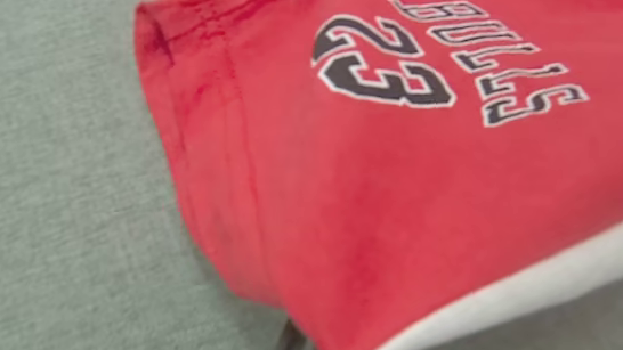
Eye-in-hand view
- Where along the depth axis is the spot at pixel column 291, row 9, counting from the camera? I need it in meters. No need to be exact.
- around 0.20 m
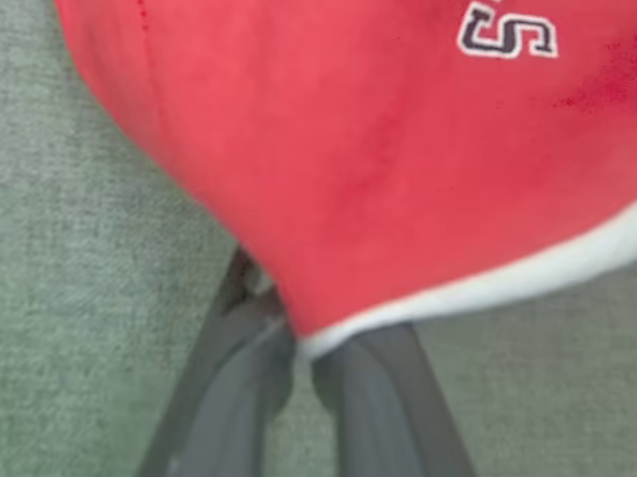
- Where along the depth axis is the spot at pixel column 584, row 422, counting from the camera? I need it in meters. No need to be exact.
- around 0.13 m
